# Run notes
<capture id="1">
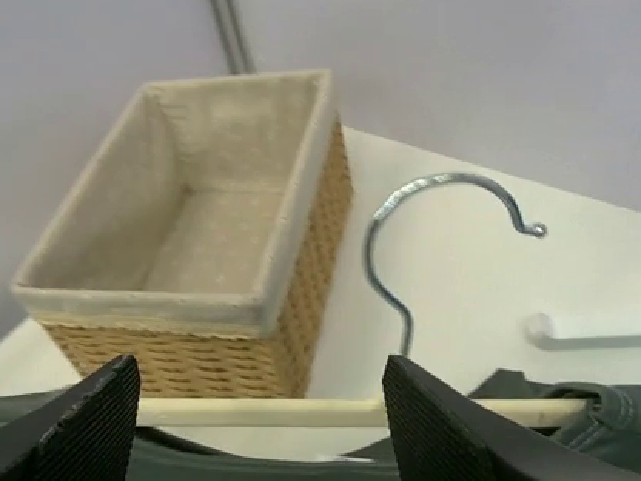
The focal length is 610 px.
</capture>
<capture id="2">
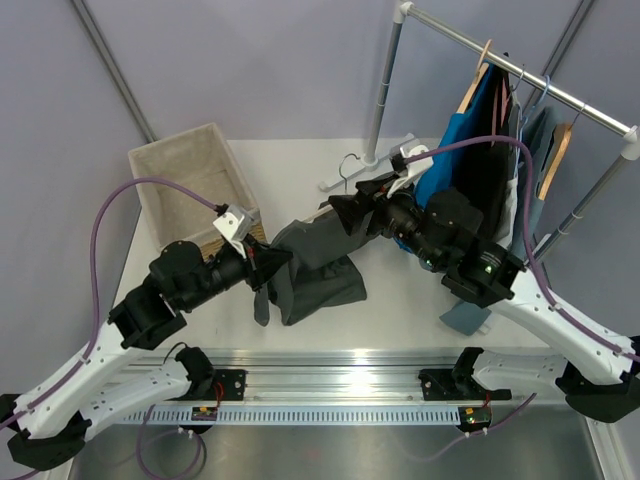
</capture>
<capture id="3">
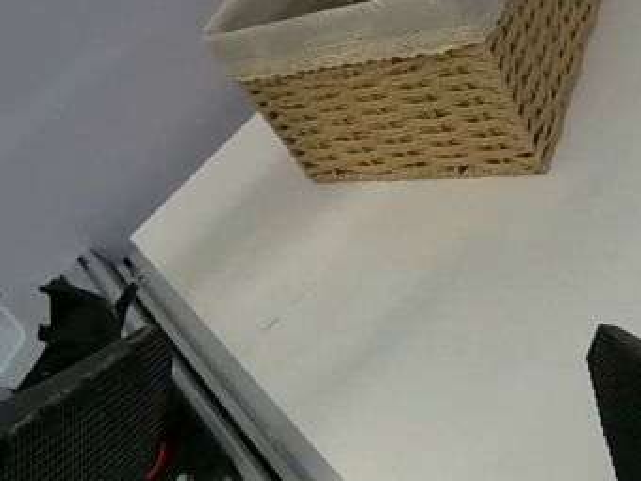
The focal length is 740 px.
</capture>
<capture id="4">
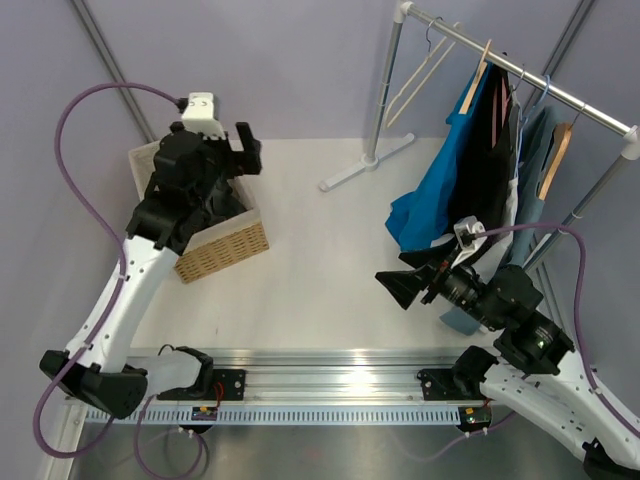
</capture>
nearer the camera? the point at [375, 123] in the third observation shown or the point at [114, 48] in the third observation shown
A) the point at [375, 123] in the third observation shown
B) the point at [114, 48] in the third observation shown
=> A
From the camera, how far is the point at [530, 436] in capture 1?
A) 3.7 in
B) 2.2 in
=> A
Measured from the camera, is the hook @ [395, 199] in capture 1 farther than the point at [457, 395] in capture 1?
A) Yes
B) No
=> A
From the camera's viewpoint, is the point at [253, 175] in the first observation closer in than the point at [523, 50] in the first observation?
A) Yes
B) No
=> B
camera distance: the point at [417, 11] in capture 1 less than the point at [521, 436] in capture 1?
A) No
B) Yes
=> A
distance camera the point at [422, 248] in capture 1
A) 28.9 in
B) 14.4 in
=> A
